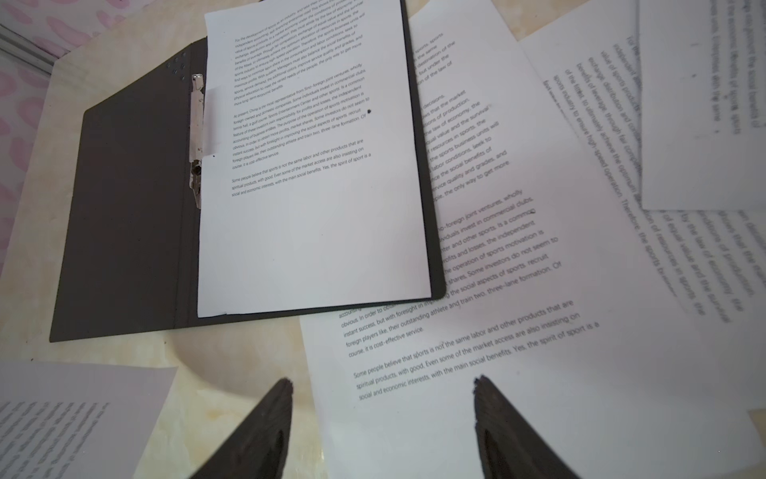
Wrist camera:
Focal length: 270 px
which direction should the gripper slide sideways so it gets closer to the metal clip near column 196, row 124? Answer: Left
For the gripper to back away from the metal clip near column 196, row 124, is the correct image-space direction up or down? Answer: Down
